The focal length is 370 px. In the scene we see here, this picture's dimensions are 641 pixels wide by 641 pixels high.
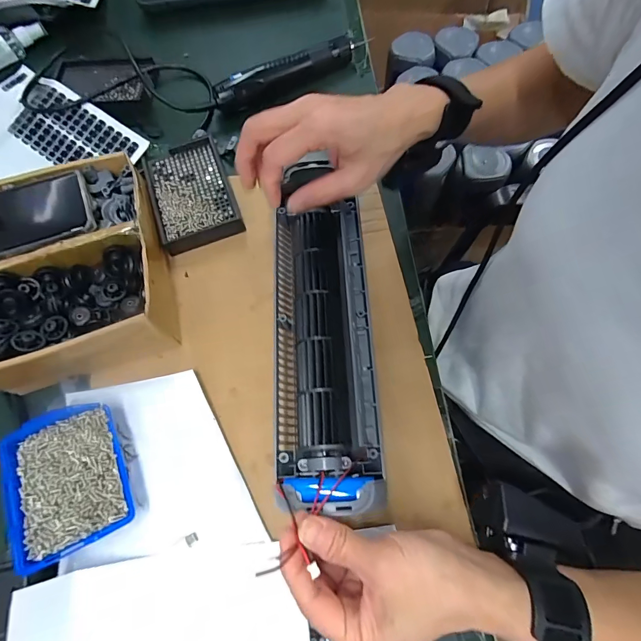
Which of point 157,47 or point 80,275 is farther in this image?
point 157,47

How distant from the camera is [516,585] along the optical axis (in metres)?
0.22

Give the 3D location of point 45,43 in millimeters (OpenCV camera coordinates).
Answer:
(-412, -414, 558)

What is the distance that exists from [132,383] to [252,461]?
13.9 centimetres

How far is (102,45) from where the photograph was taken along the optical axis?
530mm

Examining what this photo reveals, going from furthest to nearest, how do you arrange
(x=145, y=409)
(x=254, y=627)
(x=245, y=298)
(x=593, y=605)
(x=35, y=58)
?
(x=35, y=58) → (x=245, y=298) → (x=145, y=409) → (x=254, y=627) → (x=593, y=605)

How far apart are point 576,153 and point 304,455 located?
0.28m

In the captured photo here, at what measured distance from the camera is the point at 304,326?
32.4 centimetres

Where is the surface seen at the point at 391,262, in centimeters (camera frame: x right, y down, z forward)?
(7.8, -6.3, 40.7)

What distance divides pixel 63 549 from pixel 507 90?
1.722ft

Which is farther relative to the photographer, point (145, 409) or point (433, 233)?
point (433, 233)

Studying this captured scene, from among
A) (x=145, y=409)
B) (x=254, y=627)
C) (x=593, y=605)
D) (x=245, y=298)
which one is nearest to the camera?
(x=593, y=605)

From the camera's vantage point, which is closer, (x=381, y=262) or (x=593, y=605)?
(x=593, y=605)

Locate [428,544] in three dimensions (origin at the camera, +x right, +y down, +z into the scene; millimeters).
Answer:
(64, 133, 221)

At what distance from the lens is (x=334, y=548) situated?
0.22 metres

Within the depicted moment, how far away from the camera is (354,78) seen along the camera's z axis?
1.766ft

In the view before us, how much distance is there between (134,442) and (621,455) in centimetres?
36.7

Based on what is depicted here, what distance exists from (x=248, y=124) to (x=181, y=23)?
46.3 cm

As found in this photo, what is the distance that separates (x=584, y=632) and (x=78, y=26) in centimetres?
86.2

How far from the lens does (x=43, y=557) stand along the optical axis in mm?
281

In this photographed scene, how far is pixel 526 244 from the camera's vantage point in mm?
263

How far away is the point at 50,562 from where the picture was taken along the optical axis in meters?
0.28

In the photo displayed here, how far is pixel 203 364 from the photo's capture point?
1.191 feet
